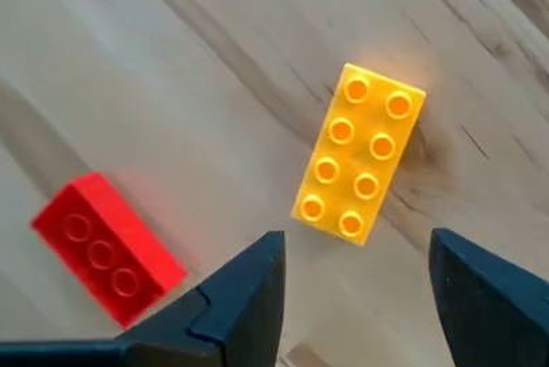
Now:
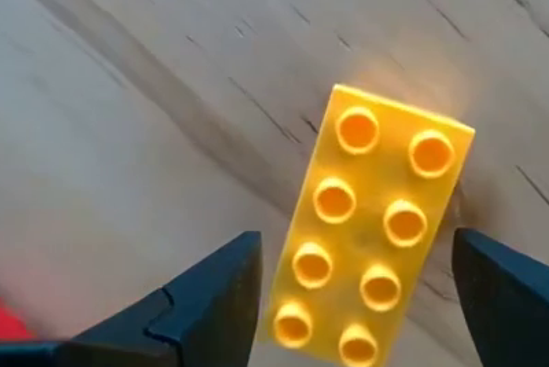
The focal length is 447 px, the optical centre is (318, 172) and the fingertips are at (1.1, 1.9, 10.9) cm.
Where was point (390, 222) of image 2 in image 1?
[373, 144]
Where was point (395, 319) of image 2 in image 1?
[374, 206]
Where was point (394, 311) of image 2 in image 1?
[374, 200]
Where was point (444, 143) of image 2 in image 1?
[406, 99]
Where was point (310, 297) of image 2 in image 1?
[324, 189]
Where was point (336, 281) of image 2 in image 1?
[340, 179]
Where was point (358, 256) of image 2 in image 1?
[354, 164]
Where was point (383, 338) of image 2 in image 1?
[366, 217]
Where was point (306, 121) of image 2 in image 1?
[327, 88]
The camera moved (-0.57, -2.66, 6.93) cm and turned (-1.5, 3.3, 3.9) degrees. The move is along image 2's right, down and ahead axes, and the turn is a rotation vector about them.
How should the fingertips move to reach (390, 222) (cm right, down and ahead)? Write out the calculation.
Same point in image 1: (373, 144)
Lens distortion: small
With the camera's turn undone = (373, 144) rotated by (1.5, -3.3, -3.9) degrees = (345, 130)
Shift in y = 130 − 222 = -92 px
Pixels from centre = 130 − 172 = -42 px
Depth = (focal length × move down − pixels from centre × move ahead) ÷ shift = (447 × (-2.66) − (-42) × 6.93) ÷ (-92) = (-1189.02 − (-291.06)) ÷ (-92) = -897.96 ÷ (-92) = 9.8 cm
Right of the camera = (x − centre x) × depth ÷ focal length = (390 − 318) × 9.8 ÷ 447 = 1.6 cm
Down from the camera = (y − centre y) × depth ÷ focal length = (222 − 172) × 9.8 ÷ 447 = 1.1 cm
Offset = (right, down, depth) − fingertips = (1.6, 1.1, 9.8) − (1.1, 1.9, 10.9) = (0.5, -0.8, -1.1) cm
Between the fingers? maybe
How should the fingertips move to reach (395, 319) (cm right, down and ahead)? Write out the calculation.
Same point in image 1: (374, 206)
Lens distortion: small
With the camera's turn undone = (374, 206) rotated by (1.5, -3.3, -3.9) degrees = (350, 191)
Shift in y = 191 − 319 = -128 px
Pixels from centre = 191 − 172 = 19 px
Depth = (focal length × move down − pixels from centre × move ahead) ÷ shift = (447 × (-2.66) − 19 × 6.93) ÷ (-128) = (-1189.02 − 131.67) ÷ (-128) = -1320.69 ÷ (-128) = 10.3 cm
Right of the camera = (x − centre x) × depth ÷ focal length = (395 − 318) × 10.3 ÷ 447 = 1.8 cm
Down from the camera = (y − centre y) × depth ÷ focal length = (319 − 172) × 10.3 ÷ 447 = 3.4 cm
Offset = (right, down, depth) − fingertips = (1.8, 3.4, 10.3) − (1.1, 1.9, 10.9) = (0.7, 1.5, -0.6) cm
Between the fingers? maybe
